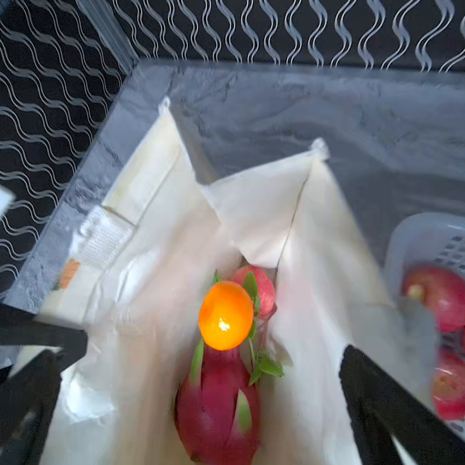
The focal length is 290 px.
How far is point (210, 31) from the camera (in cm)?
58.8
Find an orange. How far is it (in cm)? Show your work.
Position in the image: (225, 314)
Edge pixels: (201, 307), (252, 326)
Size in pixels = √((252 − 201)² + (326 − 307)²) = 54 px
Real size ≈ 5.3 cm
Distance = focal length × real size / size in pixels = 290 × 5.3 / 54 = 28.5 cm
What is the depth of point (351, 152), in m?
0.44
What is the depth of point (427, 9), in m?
0.41
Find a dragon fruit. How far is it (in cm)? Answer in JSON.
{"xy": [217, 406], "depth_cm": 28.4}
